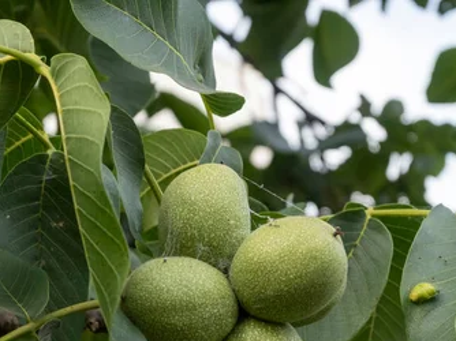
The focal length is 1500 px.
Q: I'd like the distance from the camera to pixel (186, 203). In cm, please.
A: 62 cm
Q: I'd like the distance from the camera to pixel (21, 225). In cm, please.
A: 64 cm
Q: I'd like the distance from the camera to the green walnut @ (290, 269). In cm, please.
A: 59 cm
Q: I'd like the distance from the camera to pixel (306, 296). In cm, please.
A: 59 cm
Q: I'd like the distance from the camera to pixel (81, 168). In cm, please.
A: 54 cm
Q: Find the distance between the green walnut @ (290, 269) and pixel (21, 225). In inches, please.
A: 5 in
